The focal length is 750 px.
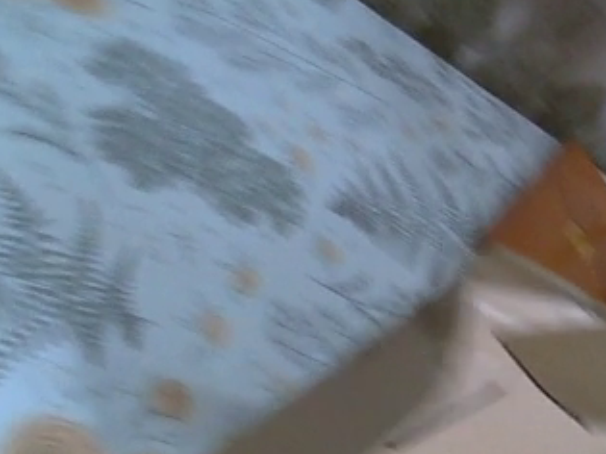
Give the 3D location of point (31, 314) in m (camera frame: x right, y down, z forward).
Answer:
(-0.105, 0.035, 0.303)

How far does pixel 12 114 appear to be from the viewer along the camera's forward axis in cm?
34.4

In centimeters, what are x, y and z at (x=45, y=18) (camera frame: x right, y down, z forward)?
(-12.0, -9.7, 38.2)

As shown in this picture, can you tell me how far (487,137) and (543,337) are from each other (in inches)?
16.13

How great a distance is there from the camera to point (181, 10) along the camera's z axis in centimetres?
44.3

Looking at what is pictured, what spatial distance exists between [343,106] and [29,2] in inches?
7.56

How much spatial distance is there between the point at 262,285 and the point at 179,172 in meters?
0.069

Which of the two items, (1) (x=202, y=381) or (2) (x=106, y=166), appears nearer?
(1) (x=202, y=381)

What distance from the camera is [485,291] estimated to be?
0.622 feet

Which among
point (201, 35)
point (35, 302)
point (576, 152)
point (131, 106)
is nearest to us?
point (35, 302)

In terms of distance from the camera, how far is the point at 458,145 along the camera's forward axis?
0.557 meters

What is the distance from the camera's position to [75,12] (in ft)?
1.299

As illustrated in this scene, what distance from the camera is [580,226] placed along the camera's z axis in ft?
1.896

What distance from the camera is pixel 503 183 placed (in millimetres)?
572

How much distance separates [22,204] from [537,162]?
432 mm

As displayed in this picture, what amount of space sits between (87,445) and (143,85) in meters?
0.188

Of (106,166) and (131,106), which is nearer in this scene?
(106,166)

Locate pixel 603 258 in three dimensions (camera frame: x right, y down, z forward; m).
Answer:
(0.239, 0.024, 0.578)

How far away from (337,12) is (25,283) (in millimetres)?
317

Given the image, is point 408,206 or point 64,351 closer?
point 64,351

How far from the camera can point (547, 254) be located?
0.529m

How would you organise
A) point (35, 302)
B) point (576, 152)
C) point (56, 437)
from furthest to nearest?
1. point (576, 152)
2. point (35, 302)
3. point (56, 437)

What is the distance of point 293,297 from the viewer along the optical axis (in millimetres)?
389
